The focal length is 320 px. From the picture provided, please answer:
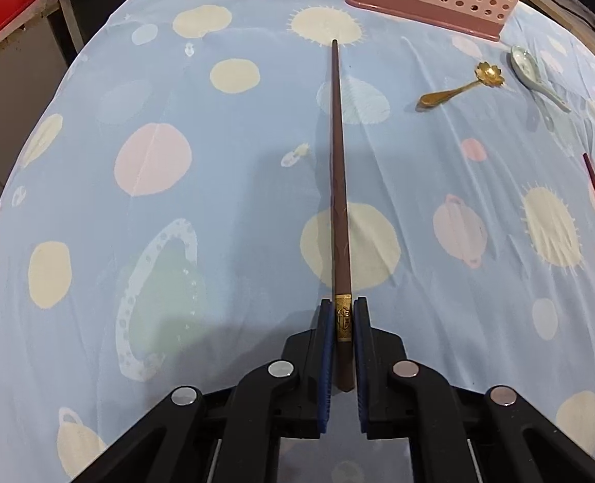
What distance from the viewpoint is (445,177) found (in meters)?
0.169

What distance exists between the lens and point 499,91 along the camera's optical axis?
0.690 ft

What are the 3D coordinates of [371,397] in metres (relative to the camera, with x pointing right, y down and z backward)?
(0.018, 0.040, -0.072)

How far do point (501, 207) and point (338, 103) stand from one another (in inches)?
4.76

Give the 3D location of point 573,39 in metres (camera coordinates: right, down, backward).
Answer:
(0.449, -0.341, -0.293)

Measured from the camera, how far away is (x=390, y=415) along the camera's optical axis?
6.6 cm

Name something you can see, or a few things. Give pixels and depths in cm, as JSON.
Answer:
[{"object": "blue planet-print cloth", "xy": [220, 45], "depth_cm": 20.1}, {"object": "brown chopstick", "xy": [337, 159], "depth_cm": 16.5}]

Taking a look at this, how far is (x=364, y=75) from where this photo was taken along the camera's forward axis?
7.85 inches

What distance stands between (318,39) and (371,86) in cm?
6.6

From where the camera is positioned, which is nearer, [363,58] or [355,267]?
[355,267]

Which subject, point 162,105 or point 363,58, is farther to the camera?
point 363,58

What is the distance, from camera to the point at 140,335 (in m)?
0.120

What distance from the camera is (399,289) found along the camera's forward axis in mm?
138

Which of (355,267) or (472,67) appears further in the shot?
(472,67)

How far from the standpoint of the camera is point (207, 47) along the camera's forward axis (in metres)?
0.199

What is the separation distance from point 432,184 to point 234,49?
0.556 feet

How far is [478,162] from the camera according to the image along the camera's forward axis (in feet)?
0.576

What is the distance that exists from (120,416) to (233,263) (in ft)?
0.289
